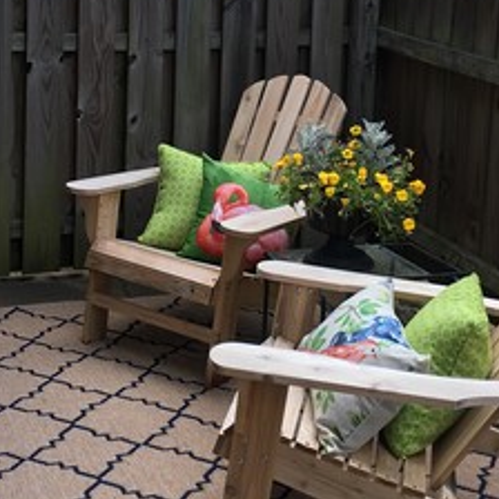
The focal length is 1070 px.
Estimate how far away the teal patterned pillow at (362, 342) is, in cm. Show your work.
Edges: (330, 312), (388, 425)
Physical size ≈ 28.1 cm
Size in pixels = √((388 - 330)² + (425 - 312)²) = 127 px
Depth = focal length · physical size / size in pixels = 1070 · 28.1 / 127 = 236.7 cm
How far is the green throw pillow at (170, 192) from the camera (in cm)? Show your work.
Edges: (184, 150), (161, 249)
Physical size ≈ 35.8 cm
Size in pixels = √((184 - 161)² + (249 - 150)²) = 102 px
Depth = focal length · physical size / size in pixels = 1070 · 35.8 / 102 = 375.5 cm
